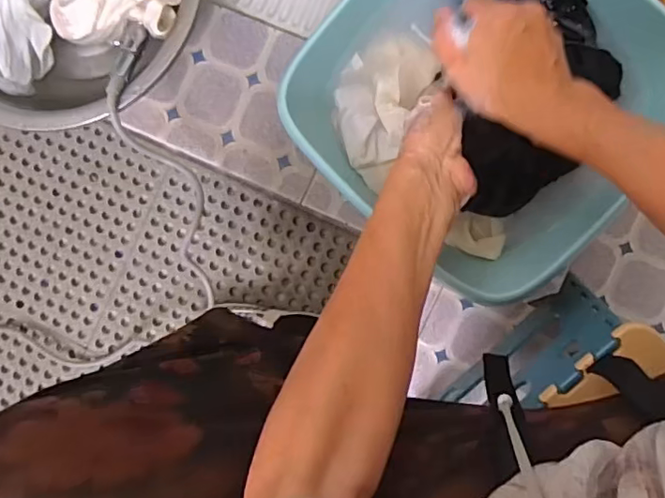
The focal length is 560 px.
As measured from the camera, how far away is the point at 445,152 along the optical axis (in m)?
0.41

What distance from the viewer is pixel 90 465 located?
1.091 feet

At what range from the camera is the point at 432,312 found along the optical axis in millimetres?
736

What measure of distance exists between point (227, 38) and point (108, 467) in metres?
0.49

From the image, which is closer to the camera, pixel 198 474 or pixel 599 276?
pixel 198 474

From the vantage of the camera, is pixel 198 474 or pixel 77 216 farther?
pixel 77 216

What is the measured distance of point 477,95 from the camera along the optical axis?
0.40m

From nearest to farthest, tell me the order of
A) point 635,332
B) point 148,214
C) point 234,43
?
point 635,332 < point 234,43 < point 148,214

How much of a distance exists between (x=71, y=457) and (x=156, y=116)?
444mm

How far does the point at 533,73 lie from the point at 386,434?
0.851ft

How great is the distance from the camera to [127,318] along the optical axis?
803 mm

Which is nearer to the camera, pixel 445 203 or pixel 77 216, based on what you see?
pixel 445 203

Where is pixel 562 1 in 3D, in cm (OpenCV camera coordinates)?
(23.2, -25.0, 52.4)

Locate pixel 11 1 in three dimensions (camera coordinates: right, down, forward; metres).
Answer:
(-0.343, -0.268, 0.594)

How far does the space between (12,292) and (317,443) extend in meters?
0.67

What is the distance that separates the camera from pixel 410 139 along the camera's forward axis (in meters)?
0.41

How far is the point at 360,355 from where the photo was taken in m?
0.35

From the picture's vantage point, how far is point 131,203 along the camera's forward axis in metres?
0.79

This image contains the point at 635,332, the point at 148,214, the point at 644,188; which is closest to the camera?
the point at 644,188

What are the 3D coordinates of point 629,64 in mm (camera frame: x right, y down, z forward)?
(289, -179, 507)

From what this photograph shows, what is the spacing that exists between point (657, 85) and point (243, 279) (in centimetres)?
54.4

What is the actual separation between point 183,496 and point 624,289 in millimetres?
578

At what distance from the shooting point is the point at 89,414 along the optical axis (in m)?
0.35
